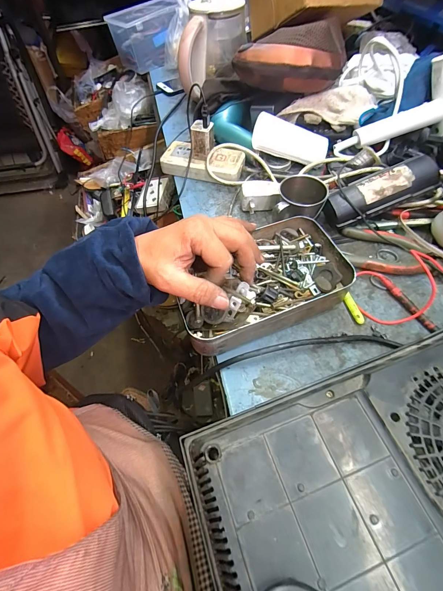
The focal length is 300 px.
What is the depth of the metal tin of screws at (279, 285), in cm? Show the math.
Opposite edges: (181, 317), (342, 252)
True size ≈ 21.4 cm
Size in pixels = √((342 - 181)² + (317 - 252)²) = 174 px
Depth = focal length · true size / size in pixels = 300 · 21.4 / 174 = 36.9 cm
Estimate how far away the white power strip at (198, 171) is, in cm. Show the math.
Opposite edges: (161, 156), (244, 169)
True size ≈ 15.7 cm
Size in pixels = √((244 - 161)² + (169 - 156)²) = 84 px
Depth = focal length · true size / size in pixels = 300 · 15.7 / 84 = 56.1 cm
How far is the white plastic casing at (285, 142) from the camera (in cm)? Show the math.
Opposite edges: (253, 129), (327, 153)
True size ≈ 14.0 cm
Size in pixels = √((327 - 253)² + (153 - 129)²) = 78 px
Depth = focal length · true size / size in pixels = 300 · 14.0 / 78 = 53.8 cm
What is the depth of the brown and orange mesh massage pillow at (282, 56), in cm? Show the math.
Opposite edges: (234, 71), (345, 50)
True size ≈ 19.7 cm
Size in pixels = √((345 - 234)² + (71 - 50)²) = 113 px
Depth = focal length · true size / size in pixels = 300 · 19.7 / 113 = 52.3 cm
